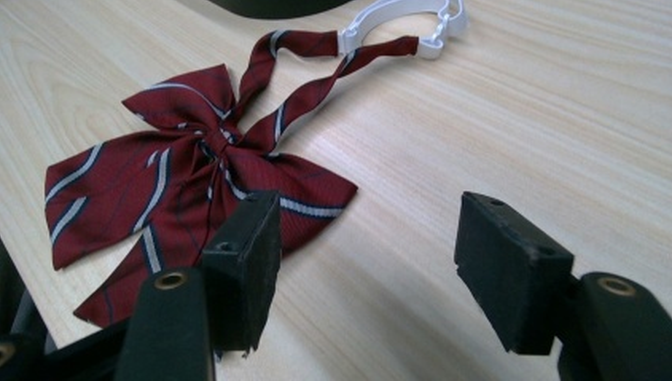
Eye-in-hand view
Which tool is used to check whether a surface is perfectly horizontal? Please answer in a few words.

A spirit level

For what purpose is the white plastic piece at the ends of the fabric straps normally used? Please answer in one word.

Fastening

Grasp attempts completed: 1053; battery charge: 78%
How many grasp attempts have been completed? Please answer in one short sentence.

A total of 1053 grasp attempts have been completed.

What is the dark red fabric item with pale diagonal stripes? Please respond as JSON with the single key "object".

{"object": "bow tie"}

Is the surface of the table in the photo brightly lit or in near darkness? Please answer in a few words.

Brightly lit

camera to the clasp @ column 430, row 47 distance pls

18.2 centimeters

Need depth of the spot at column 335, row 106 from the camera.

18.1 centimeters

